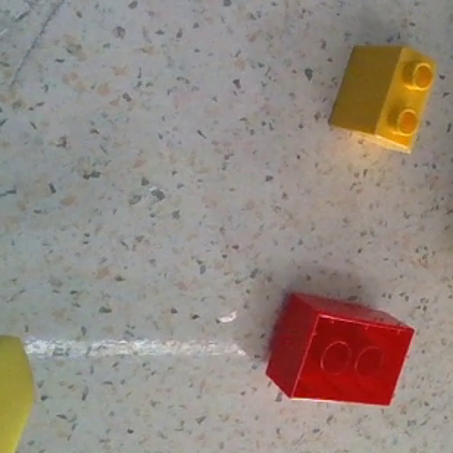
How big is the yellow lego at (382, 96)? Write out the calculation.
True span ~ 3.1 cm
Edge pixels: (370, 136), (399, 47)
Span in the image = sqrt((399 - 370)**2 + (136 - 47)**2) = 94 px
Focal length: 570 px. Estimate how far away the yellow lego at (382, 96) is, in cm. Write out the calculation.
Distance from the camera = focal length * true span / span in the image = 570 * 3.1 / 94 = 18.8 cm
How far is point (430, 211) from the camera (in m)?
0.246
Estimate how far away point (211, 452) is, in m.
0.212
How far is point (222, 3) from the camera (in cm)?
18.5
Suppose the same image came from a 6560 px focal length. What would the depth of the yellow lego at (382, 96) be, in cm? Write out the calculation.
Distance from the camera = focal length * true span / span in the image = 6560 * 3.1 / 94 = 216.3 cm
